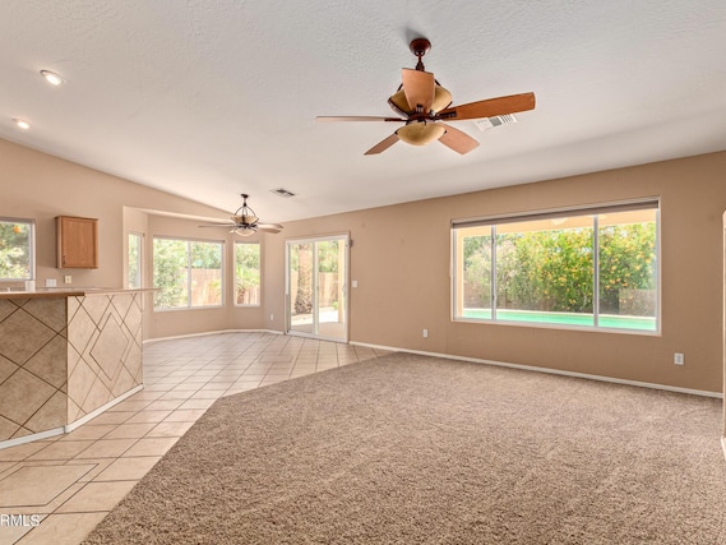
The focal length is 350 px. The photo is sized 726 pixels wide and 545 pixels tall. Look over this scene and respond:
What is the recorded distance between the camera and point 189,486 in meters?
2.06

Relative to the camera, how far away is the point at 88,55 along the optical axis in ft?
9.26

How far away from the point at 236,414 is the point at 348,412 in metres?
1.03

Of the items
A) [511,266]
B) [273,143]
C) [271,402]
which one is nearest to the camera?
[271,402]

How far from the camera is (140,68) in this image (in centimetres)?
293

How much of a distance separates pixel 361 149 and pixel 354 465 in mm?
3352

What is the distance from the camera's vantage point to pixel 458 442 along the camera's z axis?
8.80ft

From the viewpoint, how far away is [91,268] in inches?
223

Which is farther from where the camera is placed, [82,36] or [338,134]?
[338,134]

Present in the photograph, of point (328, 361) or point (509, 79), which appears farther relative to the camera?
point (328, 361)

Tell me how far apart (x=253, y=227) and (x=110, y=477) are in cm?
443

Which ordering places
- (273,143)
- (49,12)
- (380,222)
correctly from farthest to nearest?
(380,222) > (273,143) > (49,12)

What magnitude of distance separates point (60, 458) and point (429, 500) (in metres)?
2.52

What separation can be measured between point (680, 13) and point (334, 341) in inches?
246

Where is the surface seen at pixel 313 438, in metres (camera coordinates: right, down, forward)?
(-0.39, 1.29, 2.73)

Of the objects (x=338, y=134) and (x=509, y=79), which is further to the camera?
(x=338, y=134)

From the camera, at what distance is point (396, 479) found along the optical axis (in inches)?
85.7

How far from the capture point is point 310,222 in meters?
7.52

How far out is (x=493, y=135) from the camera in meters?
3.65

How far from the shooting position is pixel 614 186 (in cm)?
427

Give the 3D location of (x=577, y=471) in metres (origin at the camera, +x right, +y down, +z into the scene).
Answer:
(1.38, 1.28, 2.28)

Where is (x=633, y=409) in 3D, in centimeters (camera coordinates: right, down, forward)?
(257, 130, 338)

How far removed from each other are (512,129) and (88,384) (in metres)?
4.60
